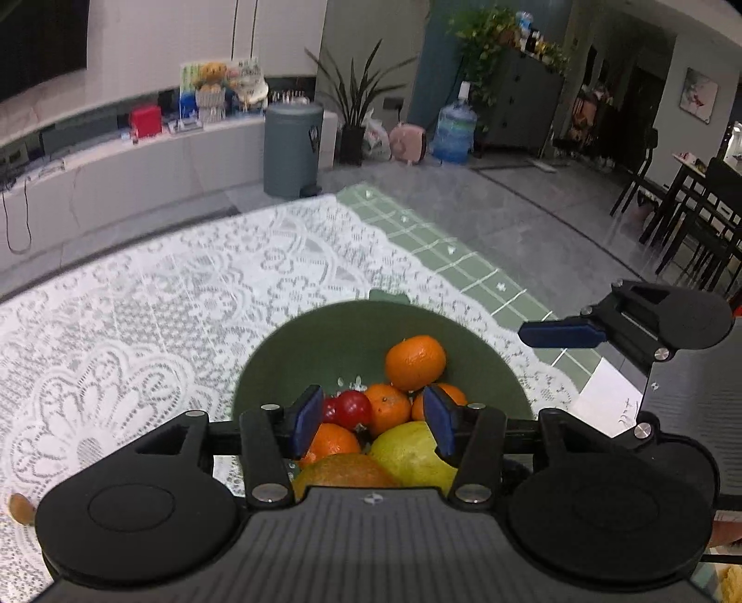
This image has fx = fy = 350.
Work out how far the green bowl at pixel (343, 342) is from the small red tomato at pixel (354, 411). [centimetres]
6.5 cm or so.
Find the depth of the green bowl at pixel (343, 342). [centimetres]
Looks like 28.3 cm.
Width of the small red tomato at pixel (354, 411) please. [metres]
About 0.027 m, judging by the image.
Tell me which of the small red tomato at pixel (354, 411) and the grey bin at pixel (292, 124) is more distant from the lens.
The grey bin is further.
